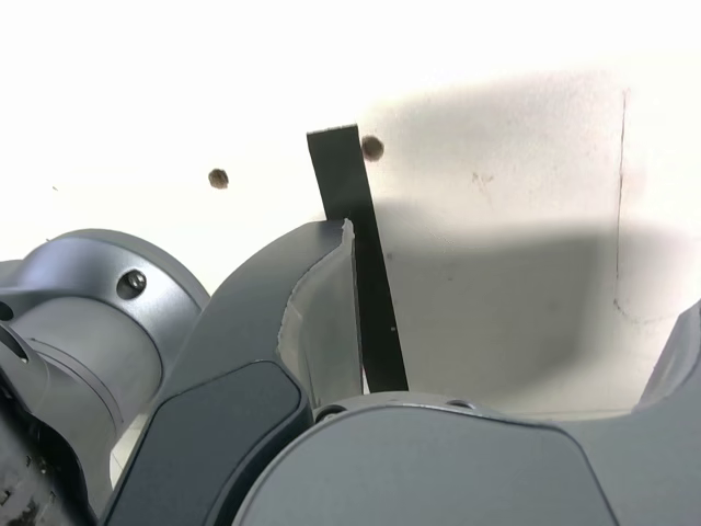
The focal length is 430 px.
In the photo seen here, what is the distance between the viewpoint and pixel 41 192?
191mm

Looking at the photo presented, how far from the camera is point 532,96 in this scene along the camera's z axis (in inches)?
5.77

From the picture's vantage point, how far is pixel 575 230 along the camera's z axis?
16.5cm

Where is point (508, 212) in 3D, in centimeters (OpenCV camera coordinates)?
(6.3, -2.0, 16.6)

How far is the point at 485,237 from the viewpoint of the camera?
0.563ft

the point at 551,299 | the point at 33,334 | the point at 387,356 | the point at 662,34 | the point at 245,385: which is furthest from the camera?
the point at 387,356

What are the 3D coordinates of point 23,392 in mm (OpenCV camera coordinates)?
(-102, 41, 134)

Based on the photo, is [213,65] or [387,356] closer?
[213,65]

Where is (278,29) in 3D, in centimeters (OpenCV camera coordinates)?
(-2.4, -8.2, 14.8)

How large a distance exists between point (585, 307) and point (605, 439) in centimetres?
14.1

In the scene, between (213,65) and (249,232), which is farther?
(249,232)

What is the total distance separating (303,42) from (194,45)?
0.04 meters

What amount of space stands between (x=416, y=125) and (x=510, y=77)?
0.115 ft

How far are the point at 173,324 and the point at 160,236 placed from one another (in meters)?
0.04

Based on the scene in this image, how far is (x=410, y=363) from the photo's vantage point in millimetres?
206

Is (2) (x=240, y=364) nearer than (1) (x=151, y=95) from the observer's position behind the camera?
Yes

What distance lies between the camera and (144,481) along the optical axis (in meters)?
0.06

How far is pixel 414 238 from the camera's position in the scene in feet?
0.58

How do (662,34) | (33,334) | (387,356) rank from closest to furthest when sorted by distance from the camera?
(662,34) < (33,334) < (387,356)

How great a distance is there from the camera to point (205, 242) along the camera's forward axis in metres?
0.19

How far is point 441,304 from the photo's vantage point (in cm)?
18.8

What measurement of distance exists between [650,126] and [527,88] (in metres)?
0.04

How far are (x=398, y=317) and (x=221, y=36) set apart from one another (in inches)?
5.22
